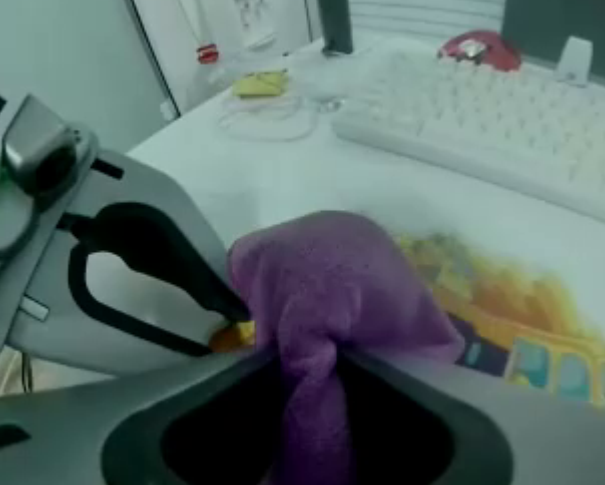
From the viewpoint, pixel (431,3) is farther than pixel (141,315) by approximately 0.159 m.
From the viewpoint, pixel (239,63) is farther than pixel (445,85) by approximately 1.096 m.
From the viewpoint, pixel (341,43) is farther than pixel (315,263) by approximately 0.264 m.
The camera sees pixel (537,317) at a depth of 0.147 m.
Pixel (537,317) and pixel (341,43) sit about 0.420 m from each other.
